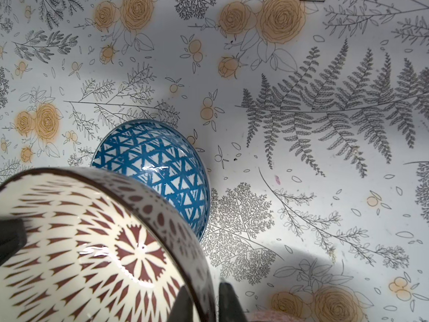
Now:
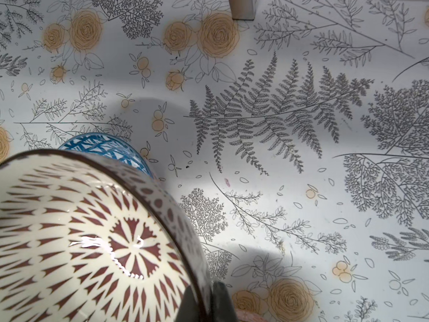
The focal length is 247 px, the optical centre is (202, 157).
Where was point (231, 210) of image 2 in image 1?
[280, 209]
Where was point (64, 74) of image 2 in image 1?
[114, 55]
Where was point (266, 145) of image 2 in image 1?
[325, 143]
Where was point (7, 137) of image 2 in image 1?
[57, 115]
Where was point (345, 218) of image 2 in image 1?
[411, 231]
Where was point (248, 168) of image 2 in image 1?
[302, 166]
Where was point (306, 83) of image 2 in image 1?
[381, 77]
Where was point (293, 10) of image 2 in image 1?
out of view
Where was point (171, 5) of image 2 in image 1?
out of view
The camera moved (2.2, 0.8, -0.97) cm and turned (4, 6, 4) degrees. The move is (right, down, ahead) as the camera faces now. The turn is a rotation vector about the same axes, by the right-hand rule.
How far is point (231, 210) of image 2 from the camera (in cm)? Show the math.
In image 1: (280, 209)
Lens distortion: small
Without the rotation = (280, 209) rotated by (-4, -6, -4) degrees = (257, 221)
Parallax in x = 257 - 231 = 26 px
Pixels from centre = 257 - 202 = 55 px
Depth = (focal length * move right - pixels from centre * move ahead) / parallax = (247 * 2.2 - 55 * (-0.97)) / 26 = (543.4 - (-53.35)) / 26 = 596.75 / 26 = 23.0 cm
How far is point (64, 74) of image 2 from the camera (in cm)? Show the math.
In image 1: (114, 55)
Lens distortion: small, but non-square pixels can throw off triangulation
Estimated depth ~ 27.4 cm
